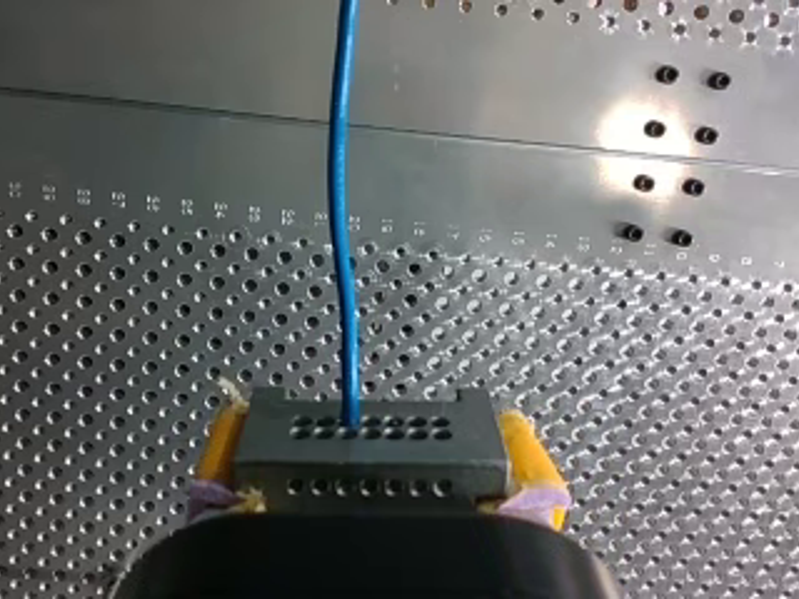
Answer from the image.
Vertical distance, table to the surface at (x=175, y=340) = 0.0 inches
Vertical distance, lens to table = 17.5 inches
